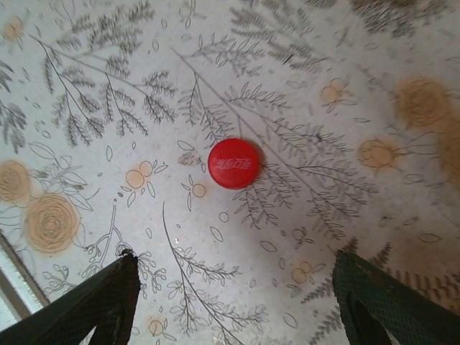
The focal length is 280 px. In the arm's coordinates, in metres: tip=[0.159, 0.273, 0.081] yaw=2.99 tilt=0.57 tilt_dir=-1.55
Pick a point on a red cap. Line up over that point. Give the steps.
Red cap: at (234, 163)
Where the gripper would land: (249, 239)
Gap right in the picture ≈ -0.006 m
Gap up in the picture ≈ 0.045 m
Picture right, in the arm's axes = (cos(yaw), sin(yaw)) = (cos(2.99), sin(2.99)) = (-0.989, 0.151)
Picture up, in the arm's axes = (-sin(yaw), cos(yaw)) = (-0.151, -0.989)
Move = gap right × picture right + gap up × picture up = -0.006 × (-0.989, 0.151) + 0.045 × (-0.151, -0.989) = (-0.001, -0.045) m
New position = tip + move = (0.159, 0.273) + (-0.001, -0.045) = (0.158, 0.228) m
Length of the move = √((-0.001)² + (-0.045)²) = 0.045 m
Lined up already (within 0.02 m)? 0.045 ≥ 0.02, so no
